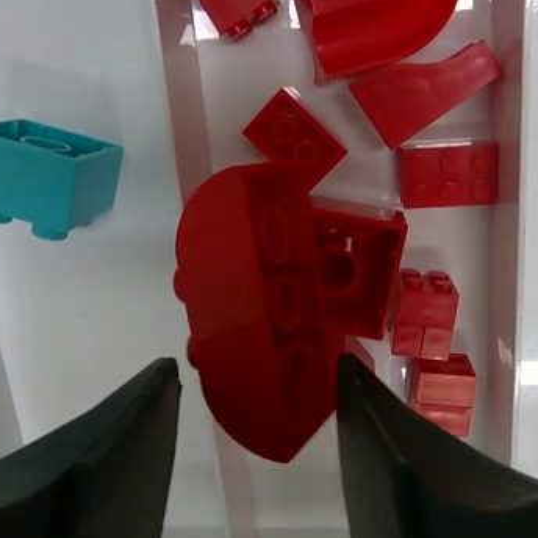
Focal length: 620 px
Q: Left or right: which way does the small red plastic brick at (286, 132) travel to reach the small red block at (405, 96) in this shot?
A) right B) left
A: A
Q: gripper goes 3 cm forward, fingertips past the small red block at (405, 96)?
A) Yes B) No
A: B
